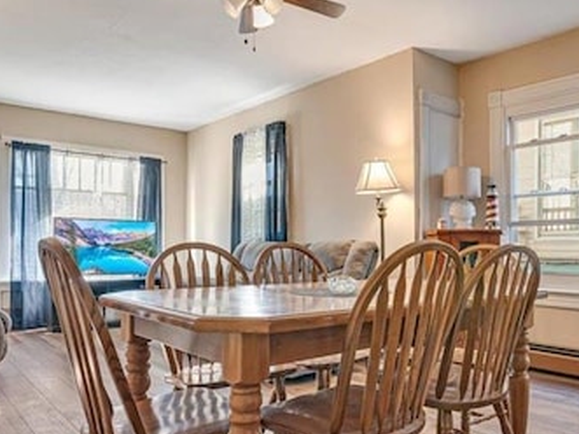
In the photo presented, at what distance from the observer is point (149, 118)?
279 inches

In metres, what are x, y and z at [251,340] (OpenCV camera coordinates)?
(-0.09, 0.30, 1.31)

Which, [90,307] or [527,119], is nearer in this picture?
[90,307]

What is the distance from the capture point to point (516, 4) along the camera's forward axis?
336 centimetres

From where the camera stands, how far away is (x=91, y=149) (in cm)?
697

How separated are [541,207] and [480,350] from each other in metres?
2.61

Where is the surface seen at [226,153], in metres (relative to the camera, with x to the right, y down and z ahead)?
(-0.73, -0.78, 6.80)

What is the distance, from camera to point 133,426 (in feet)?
4.53

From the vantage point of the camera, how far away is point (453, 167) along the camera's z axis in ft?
13.8

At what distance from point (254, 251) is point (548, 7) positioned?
3.32 metres

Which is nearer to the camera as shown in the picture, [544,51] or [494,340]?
[494,340]

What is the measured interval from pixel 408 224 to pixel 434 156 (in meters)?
0.61

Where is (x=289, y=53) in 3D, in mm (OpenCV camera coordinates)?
(29, -1358, 4523)

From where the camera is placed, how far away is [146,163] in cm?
739

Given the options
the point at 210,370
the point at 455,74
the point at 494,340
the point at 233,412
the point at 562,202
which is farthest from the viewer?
the point at 455,74

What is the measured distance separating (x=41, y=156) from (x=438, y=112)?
4654 millimetres

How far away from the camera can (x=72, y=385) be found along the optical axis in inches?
149

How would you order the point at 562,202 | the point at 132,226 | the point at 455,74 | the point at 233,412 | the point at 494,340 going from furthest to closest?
the point at 132,226 > the point at 455,74 > the point at 562,202 > the point at 494,340 > the point at 233,412

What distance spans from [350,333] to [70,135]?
20.8 ft

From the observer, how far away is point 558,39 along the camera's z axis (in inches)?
149

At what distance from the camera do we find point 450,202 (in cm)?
431

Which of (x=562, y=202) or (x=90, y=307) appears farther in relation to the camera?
(x=562, y=202)

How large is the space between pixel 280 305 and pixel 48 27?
348 centimetres
